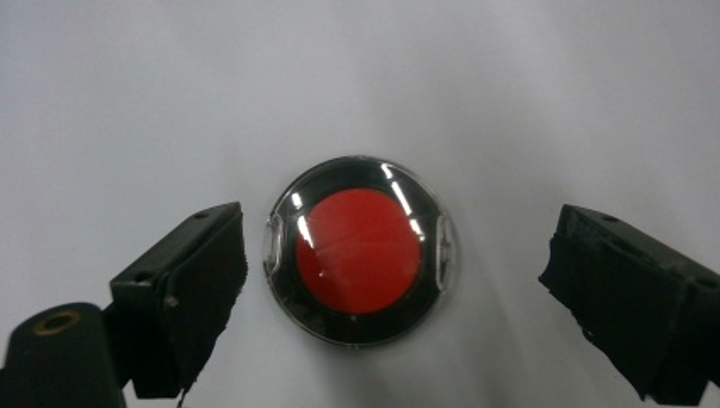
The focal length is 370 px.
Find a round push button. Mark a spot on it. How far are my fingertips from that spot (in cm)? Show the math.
Where the fingertips would meet: at (388, 225), depth ≈ 11.2 cm
Round push button: at (357, 254), depth ≈ 11.9 cm
Ahead = object depth - fingertip depth = 11.9 - 11.2 = 0.7 cm
Right of the fingertips ≈ -0.9 cm
Down from the fingertips ≈ 1.0 cm
Total distance = √(ahead² + right² + down²) = √(0.7² + (-0.9)² + 1.0²) = 1.5 cm
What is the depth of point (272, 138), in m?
0.137
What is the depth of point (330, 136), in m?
0.136
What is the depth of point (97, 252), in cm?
13.1
